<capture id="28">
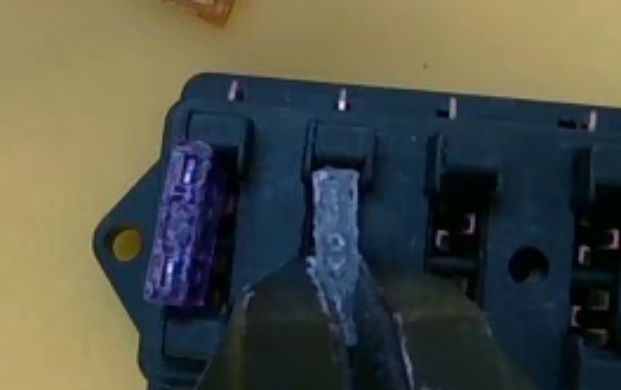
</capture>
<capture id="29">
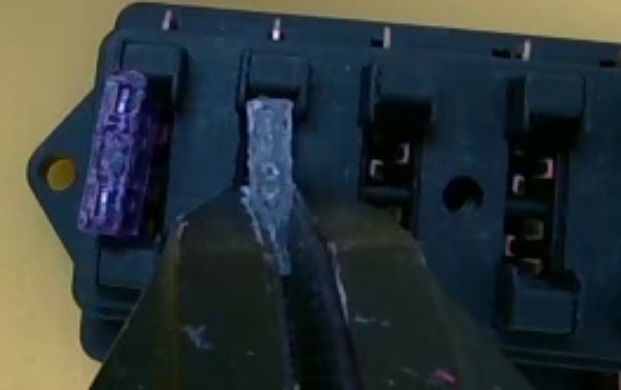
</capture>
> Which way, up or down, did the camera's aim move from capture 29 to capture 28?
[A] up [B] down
A
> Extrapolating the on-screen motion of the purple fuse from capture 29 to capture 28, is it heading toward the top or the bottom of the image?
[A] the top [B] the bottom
B
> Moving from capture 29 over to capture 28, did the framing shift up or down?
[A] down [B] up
B
